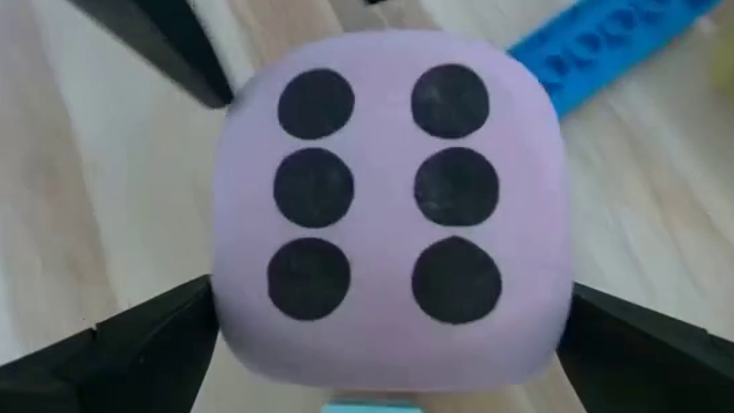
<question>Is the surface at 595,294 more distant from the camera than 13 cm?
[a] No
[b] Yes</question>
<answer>a</answer>
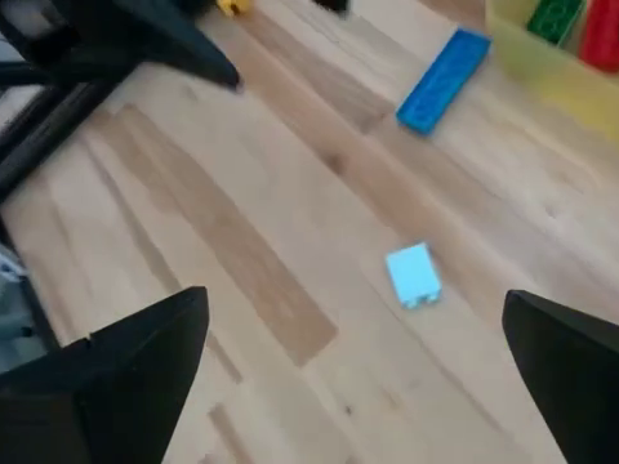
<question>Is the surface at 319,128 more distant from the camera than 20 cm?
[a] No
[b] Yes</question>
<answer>b</answer>
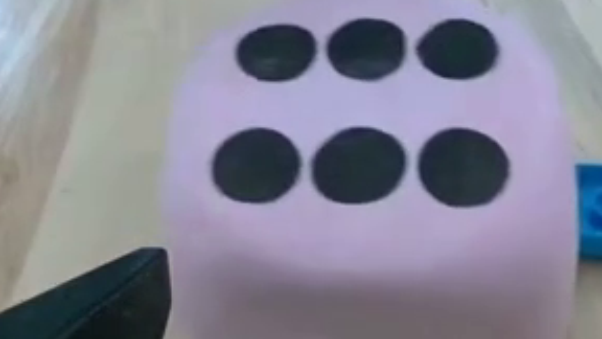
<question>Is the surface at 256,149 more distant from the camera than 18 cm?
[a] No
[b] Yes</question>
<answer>a</answer>
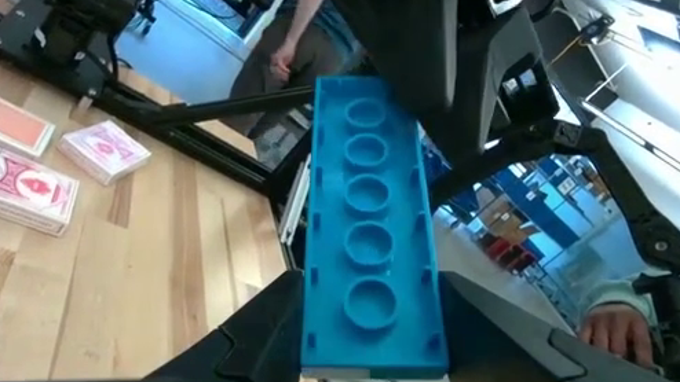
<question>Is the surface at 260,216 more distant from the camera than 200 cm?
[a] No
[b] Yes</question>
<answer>a</answer>
